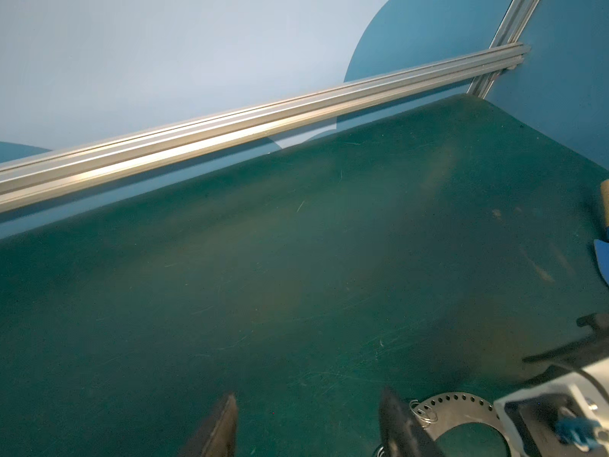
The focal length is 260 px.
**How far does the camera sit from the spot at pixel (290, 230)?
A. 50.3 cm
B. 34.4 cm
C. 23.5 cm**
B. 34.4 cm

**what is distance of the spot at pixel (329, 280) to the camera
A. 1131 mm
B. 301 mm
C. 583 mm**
B. 301 mm

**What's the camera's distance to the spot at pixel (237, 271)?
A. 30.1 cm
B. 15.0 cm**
A. 30.1 cm

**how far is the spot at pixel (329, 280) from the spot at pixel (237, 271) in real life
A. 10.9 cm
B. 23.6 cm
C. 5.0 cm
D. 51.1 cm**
A. 10.9 cm

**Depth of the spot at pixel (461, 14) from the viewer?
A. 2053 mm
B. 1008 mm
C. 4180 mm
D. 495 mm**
D. 495 mm

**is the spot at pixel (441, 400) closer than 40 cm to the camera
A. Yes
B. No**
A. Yes

